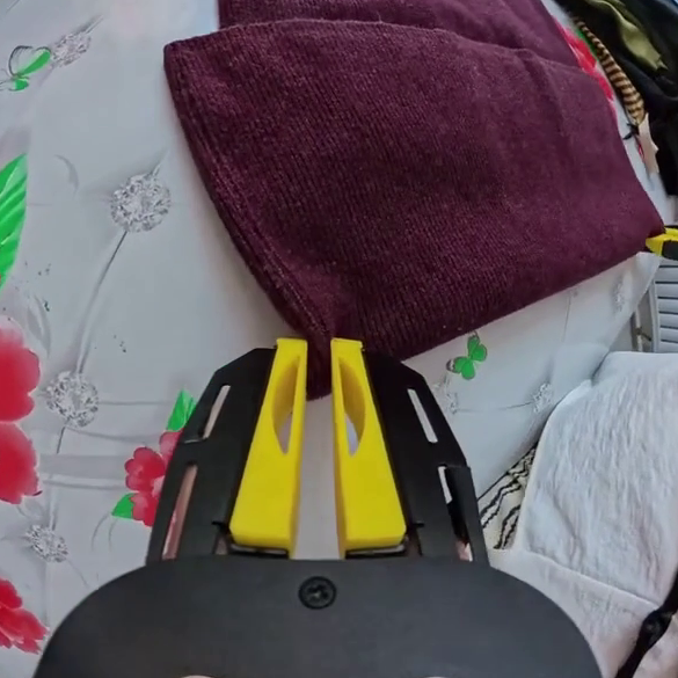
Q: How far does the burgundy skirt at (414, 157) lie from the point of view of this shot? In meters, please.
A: Somewhere near 0.169m.
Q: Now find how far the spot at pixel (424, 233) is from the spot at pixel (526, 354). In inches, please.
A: roughly 5.2in
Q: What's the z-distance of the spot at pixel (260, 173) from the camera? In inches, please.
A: Depth: 5.7in.
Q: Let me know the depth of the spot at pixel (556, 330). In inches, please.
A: Around 9.4in.
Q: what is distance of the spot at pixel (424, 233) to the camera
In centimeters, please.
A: About 17.3cm from the camera.
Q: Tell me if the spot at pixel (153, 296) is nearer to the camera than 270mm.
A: Yes.
